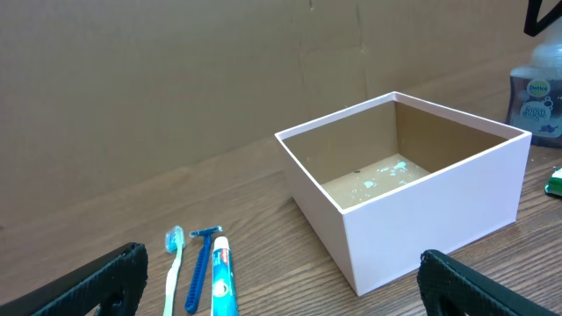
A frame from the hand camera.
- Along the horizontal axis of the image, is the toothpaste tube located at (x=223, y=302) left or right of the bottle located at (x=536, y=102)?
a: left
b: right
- a: left
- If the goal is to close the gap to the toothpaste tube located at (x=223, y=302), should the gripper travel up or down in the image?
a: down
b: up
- a: down
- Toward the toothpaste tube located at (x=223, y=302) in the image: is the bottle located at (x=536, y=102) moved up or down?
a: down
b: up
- a: down
